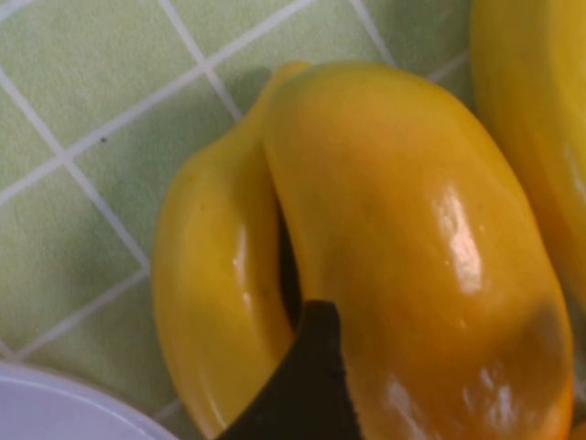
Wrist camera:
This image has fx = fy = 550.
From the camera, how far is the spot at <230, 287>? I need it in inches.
About 5.4 in.

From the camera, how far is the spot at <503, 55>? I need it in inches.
About 5.7 in.

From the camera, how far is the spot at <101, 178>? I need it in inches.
About 6.5 in.

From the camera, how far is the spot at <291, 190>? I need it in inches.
About 4.9 in.

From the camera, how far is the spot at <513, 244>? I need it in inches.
About 4.7 in.

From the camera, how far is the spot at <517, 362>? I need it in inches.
About 4.5 in.

